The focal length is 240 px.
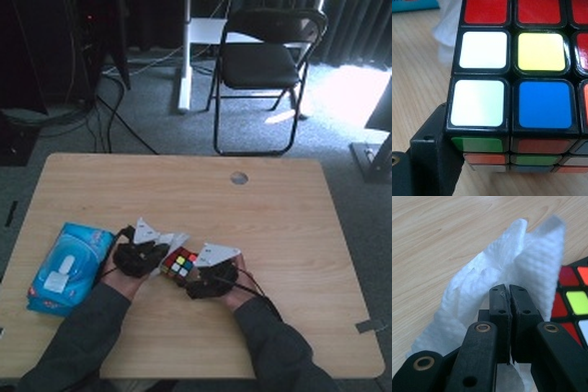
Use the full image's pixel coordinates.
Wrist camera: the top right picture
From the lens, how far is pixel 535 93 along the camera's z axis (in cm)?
6.0

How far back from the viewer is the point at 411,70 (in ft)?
0.598

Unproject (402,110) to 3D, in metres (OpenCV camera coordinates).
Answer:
(-0.056, 0.008, 0.159)

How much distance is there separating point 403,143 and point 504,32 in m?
0.102

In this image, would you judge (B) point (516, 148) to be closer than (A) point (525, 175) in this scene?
Yes

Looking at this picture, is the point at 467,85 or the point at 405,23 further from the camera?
the point at 405,23

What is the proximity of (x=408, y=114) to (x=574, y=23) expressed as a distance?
120 millimetres

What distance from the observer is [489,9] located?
0.247ft

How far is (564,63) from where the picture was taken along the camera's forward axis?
64 millimetres

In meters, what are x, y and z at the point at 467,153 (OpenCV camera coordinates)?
(-0.007, 0.017, 0.073)

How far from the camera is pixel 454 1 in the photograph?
111mm

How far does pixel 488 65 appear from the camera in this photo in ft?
0.213

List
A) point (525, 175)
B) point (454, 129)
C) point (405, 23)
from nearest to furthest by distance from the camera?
1. point (454, 129)
2. point (525, 175)
3. point (405, 23)

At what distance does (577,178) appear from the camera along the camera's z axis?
0.127 meters

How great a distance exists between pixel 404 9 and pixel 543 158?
20.8cm

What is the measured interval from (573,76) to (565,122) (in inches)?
0.59

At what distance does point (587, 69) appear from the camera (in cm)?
6.3

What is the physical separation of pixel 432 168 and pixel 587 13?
2.49 inches

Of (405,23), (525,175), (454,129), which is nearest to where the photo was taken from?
(454,129)

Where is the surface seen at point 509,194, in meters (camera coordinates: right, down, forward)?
(0.010, 0.050, 0.122)

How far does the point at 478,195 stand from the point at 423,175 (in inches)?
2.65

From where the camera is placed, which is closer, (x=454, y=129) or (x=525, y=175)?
(x=454, y=129)

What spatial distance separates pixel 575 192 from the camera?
0.122 meters
